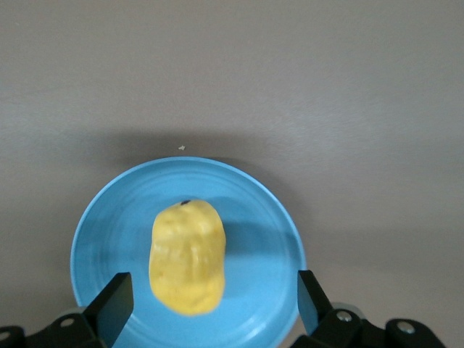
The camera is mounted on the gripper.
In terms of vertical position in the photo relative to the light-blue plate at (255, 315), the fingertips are further up.
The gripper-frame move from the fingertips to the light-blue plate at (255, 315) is 3.1cm right, 7.6cm down and 7.9cm forward.
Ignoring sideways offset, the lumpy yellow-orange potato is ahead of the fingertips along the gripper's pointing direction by 3.4cm.
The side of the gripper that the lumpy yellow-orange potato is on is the left.
